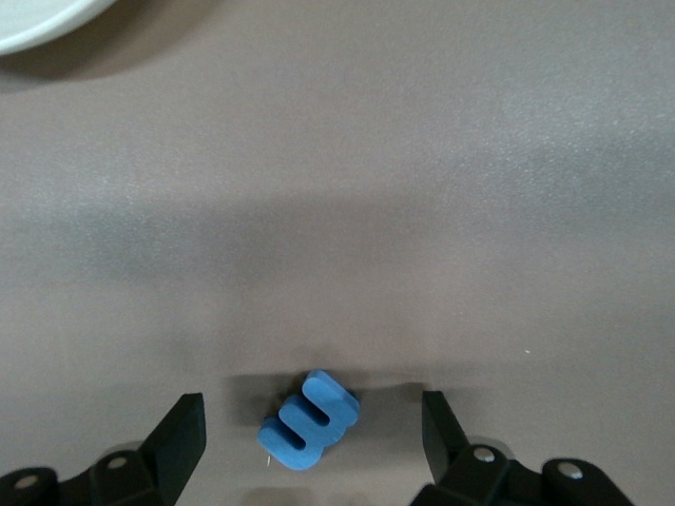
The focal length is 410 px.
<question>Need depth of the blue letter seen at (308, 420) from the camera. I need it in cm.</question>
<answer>15.1</answer>
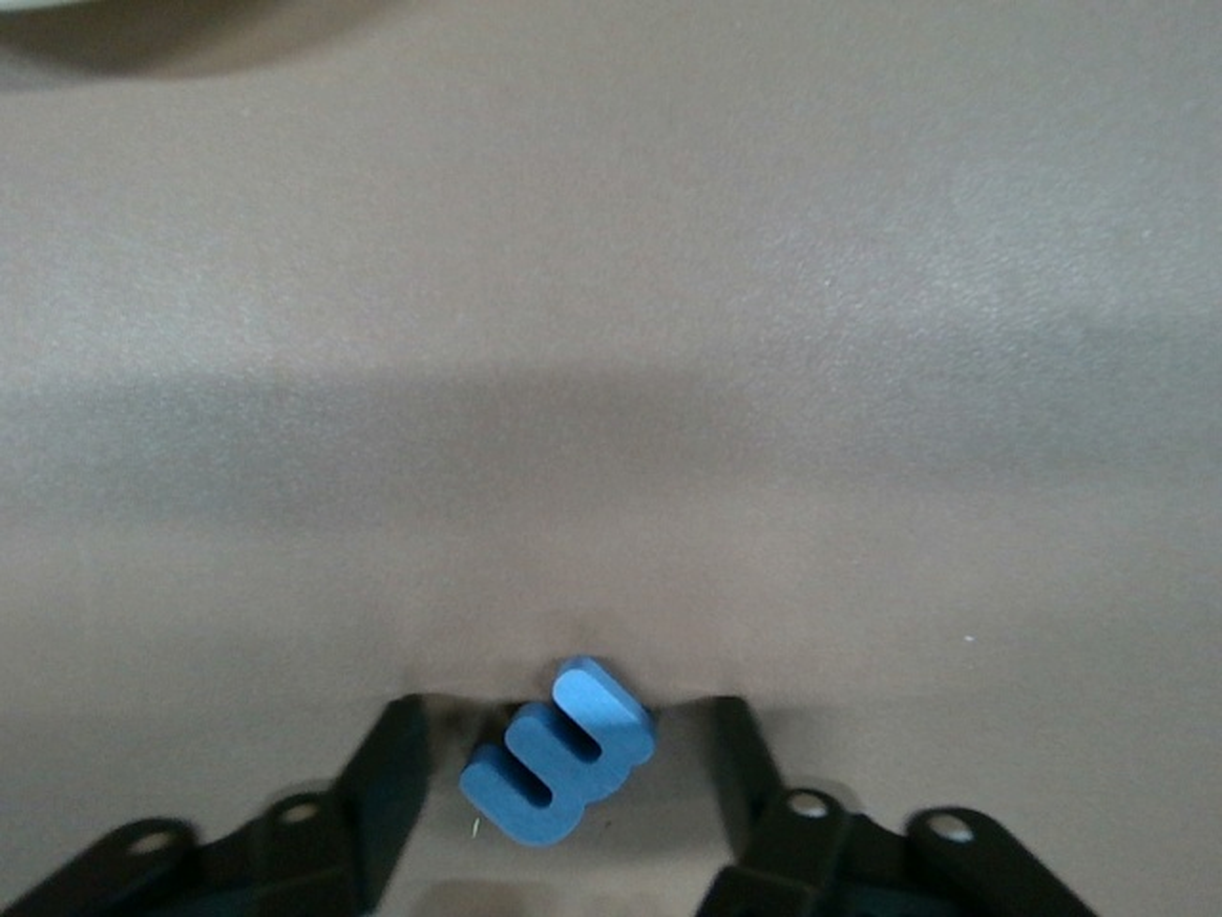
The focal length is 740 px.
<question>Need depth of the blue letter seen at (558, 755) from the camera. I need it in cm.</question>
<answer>14.5</answer>
